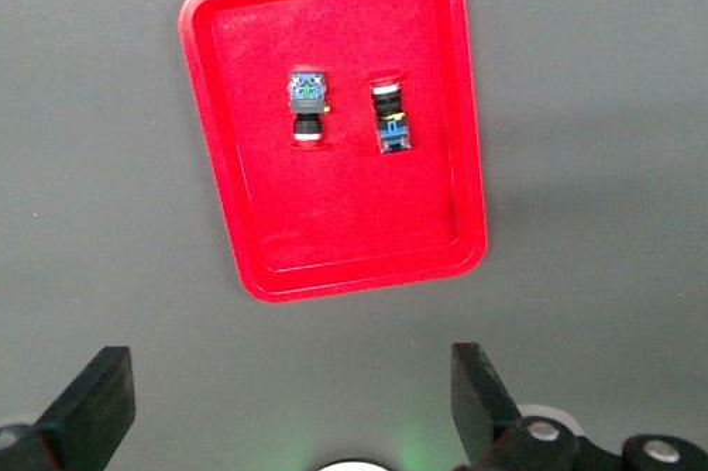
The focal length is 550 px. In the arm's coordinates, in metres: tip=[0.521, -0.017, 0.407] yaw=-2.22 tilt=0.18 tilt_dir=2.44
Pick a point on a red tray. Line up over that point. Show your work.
Red tray: at (340, 224)
Where the gripper would land: (321, 129)
Error right in the image: about 0.018 m
Error up in the image: about -0.110 m
Image right, in the arm's axes = (cos(yaw), sin(yaw)) = (cos(-2.22), sin(-2.22)) = (-0.605, -0.797)
Image up, in the arm's axes = (-sin(yaw), cos(yaw)) = (0.797, -0.605)
Move = error right * image right + error up * image up = 0.018 * (-0.605, -0.797) + (-0.110) * (0.797, -0.605) = (-0.099, 0.052) m
Goal = tip + move = (0.521, -0.017) + (-0.099, 0.052) = (0.422, 0.035) m
Length of the move = sqrt((-0.099)^2 + 0.052^2) = 0.112 m
Lined up already (within 0.02 m)? 0.112 >= 0.02, so no
